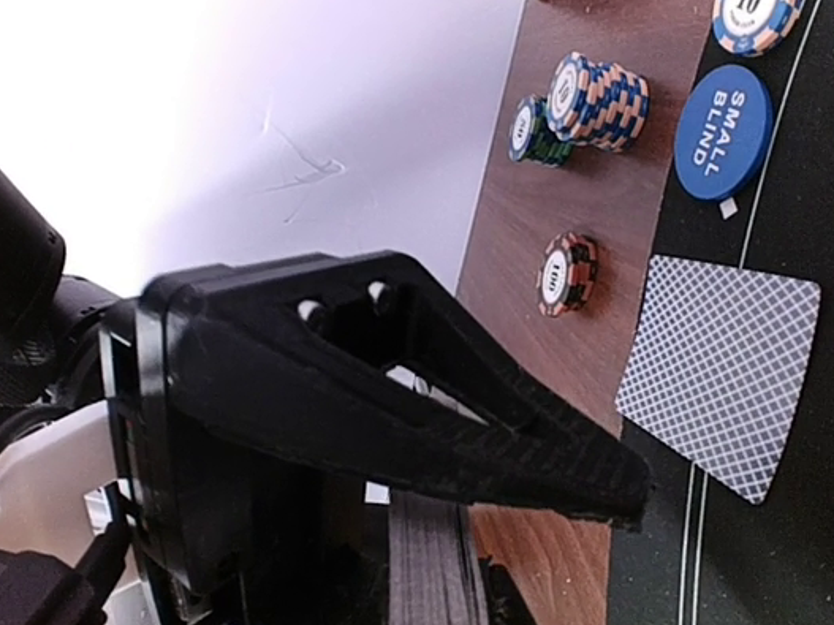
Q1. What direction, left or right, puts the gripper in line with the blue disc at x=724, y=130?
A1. Right

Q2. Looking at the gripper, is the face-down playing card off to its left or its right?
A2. Right

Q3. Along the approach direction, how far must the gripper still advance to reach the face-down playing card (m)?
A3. 0.069m

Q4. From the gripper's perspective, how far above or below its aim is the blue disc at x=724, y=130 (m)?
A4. Up: 0.076m

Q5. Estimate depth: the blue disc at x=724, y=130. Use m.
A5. 0.155m

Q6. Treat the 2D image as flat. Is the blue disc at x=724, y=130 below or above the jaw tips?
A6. Above

